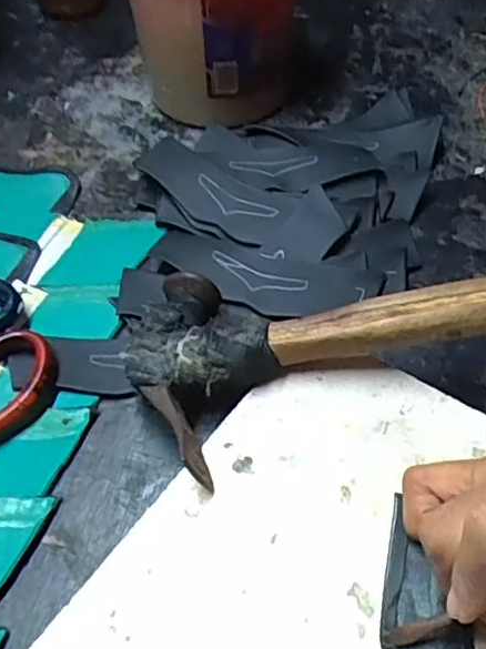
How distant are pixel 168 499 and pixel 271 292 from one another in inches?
5.12

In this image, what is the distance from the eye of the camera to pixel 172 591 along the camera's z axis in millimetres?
247

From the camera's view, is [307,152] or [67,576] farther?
[307,152]

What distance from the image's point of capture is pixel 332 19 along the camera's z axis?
1.827ft

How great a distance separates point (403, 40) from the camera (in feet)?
1.74

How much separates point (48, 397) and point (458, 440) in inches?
7.88

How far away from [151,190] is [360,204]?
0.445ft

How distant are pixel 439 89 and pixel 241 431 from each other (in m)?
0.34

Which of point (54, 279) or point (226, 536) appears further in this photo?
point (54, 279)

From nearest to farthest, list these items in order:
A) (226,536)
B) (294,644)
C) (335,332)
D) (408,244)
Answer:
(294,644) < (226,536) < (335,332) < (408,244)

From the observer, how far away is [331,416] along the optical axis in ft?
0.95

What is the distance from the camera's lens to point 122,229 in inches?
15.71

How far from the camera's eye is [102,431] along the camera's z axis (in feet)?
1.04

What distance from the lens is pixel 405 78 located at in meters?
0.50

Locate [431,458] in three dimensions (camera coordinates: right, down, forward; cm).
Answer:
(8.4, 6.0, 27.3)

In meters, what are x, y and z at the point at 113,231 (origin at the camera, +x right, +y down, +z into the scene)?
(-0.080, -0.058, 0.400)

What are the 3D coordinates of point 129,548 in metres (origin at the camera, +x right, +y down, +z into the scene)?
(-0.046, 0.091, 0.258)

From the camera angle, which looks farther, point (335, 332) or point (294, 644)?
point (335, 332)

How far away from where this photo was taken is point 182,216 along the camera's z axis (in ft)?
1.28

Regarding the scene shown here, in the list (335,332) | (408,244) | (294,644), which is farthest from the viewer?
(408,244)

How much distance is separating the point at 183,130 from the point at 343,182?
5.62 inches

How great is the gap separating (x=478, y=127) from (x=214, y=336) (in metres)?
0.29

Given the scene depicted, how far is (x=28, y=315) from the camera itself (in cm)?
35.6
